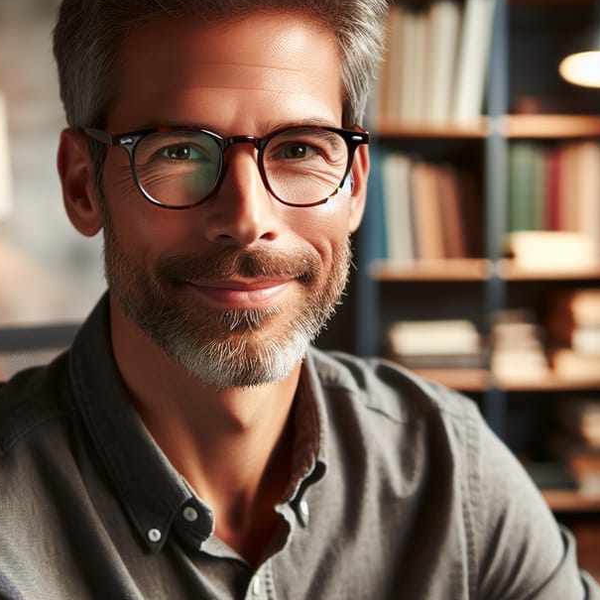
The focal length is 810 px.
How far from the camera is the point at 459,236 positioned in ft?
9.57

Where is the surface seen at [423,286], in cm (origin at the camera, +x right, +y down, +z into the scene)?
(51, -6, 331)

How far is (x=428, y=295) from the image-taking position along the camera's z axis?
332 centimetres

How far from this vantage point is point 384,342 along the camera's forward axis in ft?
9.92

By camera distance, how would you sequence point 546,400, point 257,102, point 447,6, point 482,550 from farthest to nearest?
point 546,400 > point 447,6 > point 482,550 > point 257,102

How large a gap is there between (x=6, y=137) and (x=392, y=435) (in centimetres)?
249

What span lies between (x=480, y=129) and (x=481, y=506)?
1934 mm

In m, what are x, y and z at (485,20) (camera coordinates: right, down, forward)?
(0.64, -0.96, 2.78)

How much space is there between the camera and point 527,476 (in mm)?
1200

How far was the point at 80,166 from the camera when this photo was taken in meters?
1.07

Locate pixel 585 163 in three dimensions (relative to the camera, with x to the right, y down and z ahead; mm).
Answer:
(1006, -482, 2851)

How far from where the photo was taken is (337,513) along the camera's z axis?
1.09 meters

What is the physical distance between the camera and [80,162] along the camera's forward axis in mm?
1064

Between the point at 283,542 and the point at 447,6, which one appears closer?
the point at 283,542

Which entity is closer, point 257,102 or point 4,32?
point 257,102

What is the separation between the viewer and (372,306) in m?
2.86

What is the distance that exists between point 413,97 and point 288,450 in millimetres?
1953

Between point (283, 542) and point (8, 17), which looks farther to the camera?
point (8, 17)

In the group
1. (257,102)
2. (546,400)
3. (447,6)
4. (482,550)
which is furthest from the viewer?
(546,400)

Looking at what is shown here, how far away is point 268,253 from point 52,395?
0.33 meters

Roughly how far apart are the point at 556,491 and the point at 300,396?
201 cm

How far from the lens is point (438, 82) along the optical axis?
2.79 metres

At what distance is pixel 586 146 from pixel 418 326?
87 cm
